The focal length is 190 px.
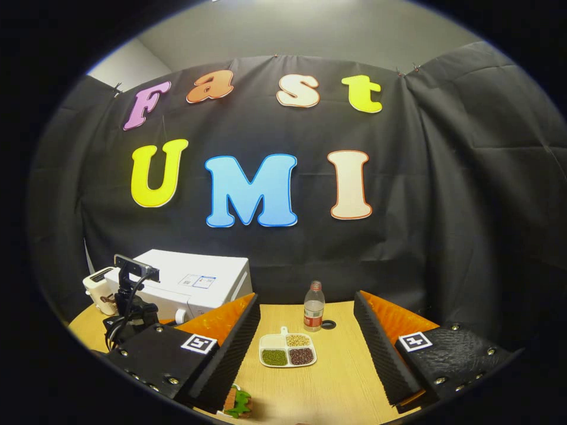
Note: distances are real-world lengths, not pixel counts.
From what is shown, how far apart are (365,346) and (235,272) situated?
1.496 ft

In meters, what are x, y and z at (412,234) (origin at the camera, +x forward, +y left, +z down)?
(0.641, -0.527, 0.103)

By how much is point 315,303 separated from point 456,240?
58.6 cm

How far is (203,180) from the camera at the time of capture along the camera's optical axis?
65.7 centimetres

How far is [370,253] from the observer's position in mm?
679

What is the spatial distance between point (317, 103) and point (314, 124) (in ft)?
0.407

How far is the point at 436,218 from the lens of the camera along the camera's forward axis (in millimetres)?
570

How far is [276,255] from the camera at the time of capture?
0.690m

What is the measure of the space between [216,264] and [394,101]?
108.3cm

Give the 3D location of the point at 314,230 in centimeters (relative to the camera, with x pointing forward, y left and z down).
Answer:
(68.9, -11.4, 7.5)

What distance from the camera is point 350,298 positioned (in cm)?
65.9

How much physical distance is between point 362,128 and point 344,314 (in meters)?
0.826

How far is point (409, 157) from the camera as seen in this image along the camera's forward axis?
64.1 centimetres

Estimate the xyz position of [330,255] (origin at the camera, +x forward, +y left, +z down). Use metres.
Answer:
(0.687, -0.176, 0.185)

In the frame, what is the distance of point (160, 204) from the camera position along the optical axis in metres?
0.637

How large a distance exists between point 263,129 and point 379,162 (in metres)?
0.483

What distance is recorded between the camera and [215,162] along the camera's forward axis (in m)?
0.654

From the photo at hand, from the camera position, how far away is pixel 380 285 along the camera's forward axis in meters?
0.656
